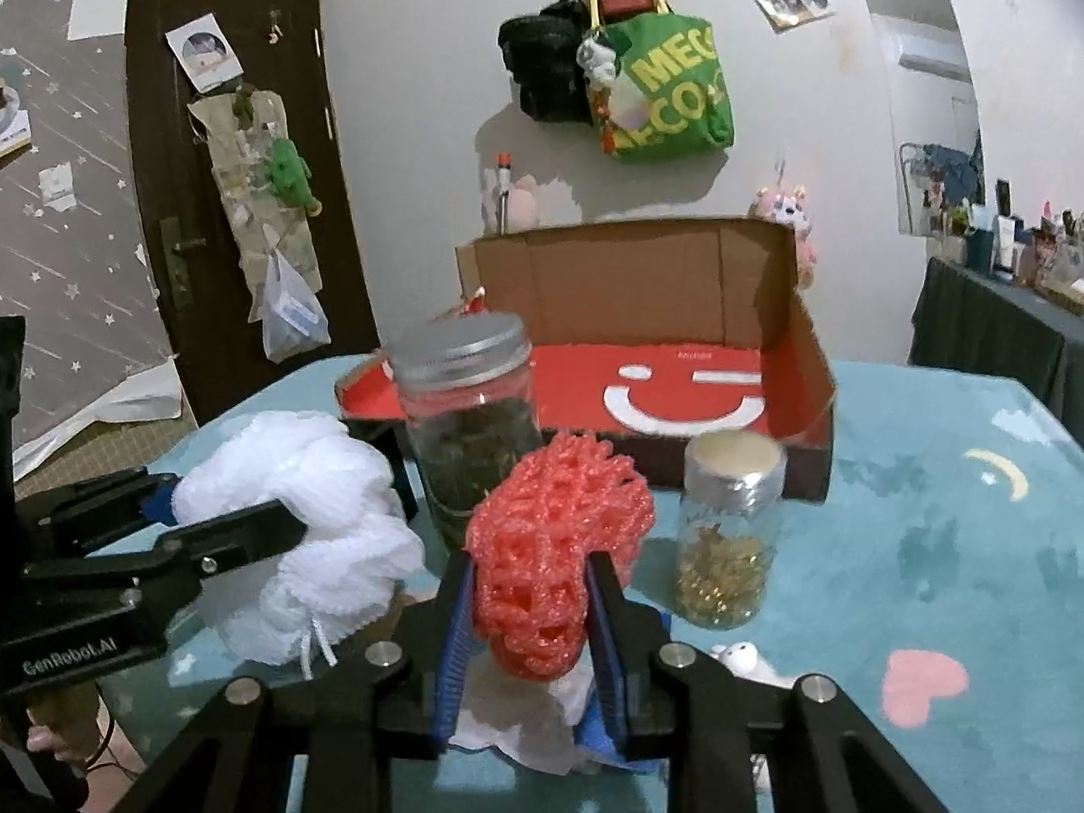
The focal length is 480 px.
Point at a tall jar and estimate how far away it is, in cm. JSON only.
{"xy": [463, 370], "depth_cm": 16.9}
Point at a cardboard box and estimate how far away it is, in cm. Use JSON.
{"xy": [701, 283], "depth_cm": 44.5}
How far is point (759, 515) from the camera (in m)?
0.16
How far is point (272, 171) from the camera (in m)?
1.11
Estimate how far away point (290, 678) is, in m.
0.19
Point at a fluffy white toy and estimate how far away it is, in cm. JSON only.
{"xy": [325, 587], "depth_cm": 15.3}
